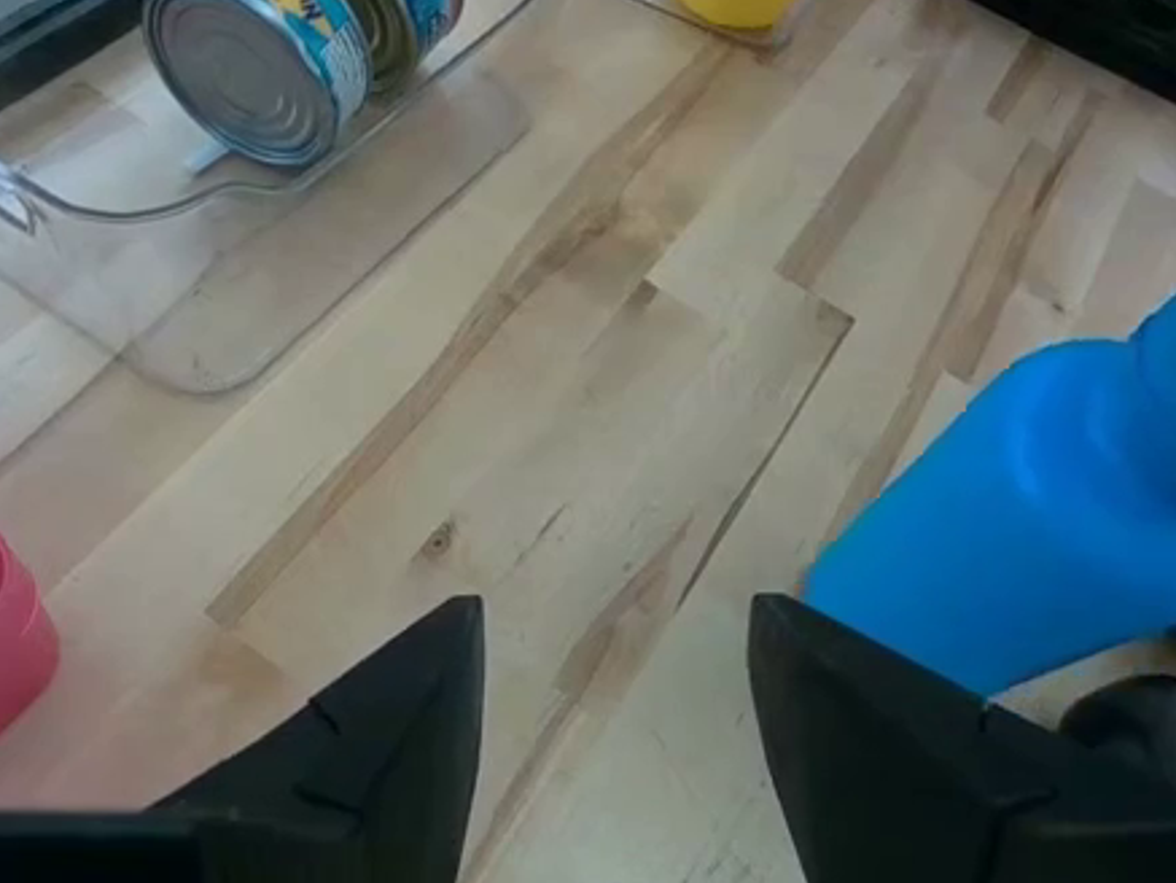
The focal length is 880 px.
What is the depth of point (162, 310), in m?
0.343
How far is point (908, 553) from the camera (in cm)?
23.7
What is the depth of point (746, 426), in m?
0.355
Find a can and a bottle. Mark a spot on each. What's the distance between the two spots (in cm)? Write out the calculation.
Can: at (256, 47), depth ~ 32.3 cm
Bottle: at (1077, 523), depth ~ 18.5 cm
Difference in the image plane ~ 27.9 cm
Depth difference = 32.3 - 18.5 = 13.8 cm
Distance = sqrt(difference in the image plane**2 + depth difference**2) = sqrt(27.9**2 + 13.8**2) = 31.1 cm
